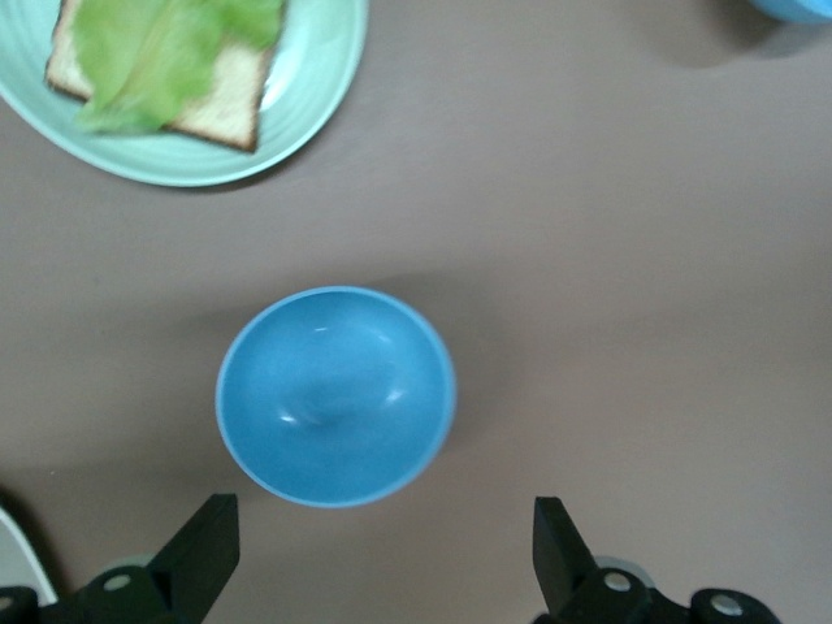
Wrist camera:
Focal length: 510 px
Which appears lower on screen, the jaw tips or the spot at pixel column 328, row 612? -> the spot at pixel column 328, row 612
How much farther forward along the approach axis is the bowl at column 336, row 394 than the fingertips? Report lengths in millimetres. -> 168mm
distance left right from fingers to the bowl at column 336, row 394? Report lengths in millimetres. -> left: 45mm
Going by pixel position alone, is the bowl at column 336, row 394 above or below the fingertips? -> above
